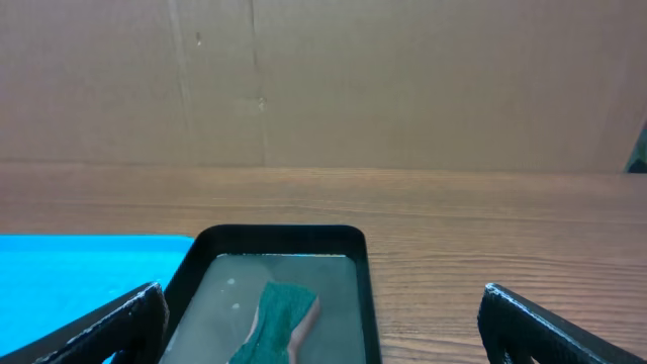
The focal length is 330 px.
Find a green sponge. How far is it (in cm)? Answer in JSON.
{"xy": [288, 303], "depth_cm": 28.6}
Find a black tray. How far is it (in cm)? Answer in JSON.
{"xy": [225, 239], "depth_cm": 38.7}
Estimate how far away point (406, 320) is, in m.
0.31
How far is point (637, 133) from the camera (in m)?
0.56
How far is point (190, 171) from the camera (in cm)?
63.5
